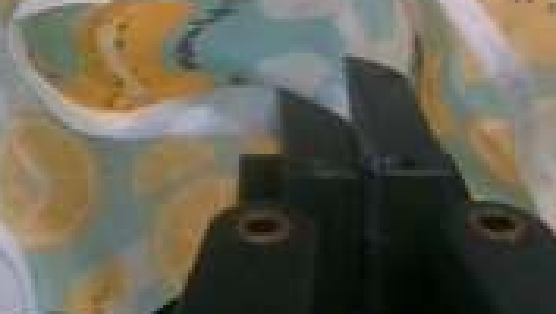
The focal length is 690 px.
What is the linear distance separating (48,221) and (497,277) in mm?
220

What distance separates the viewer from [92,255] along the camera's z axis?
24.9 centimetres

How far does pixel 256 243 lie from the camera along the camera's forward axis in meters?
0.07

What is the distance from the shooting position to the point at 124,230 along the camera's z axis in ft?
0.80

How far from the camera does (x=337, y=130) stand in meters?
0.10

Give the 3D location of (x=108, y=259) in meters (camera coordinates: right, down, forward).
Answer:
(-0.060, 0.035, 0.245)

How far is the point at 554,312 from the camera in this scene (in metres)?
0.06

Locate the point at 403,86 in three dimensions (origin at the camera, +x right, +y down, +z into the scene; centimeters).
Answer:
(2.0, -1.1, 10.9)

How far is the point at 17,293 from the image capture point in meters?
0.25

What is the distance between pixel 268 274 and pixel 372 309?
0.02 metres

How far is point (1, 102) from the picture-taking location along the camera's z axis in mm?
274

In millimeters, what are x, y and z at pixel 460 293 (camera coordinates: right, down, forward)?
(18, 13, 68)

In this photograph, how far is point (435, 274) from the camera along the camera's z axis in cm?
7.6

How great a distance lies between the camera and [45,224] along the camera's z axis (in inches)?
10.15
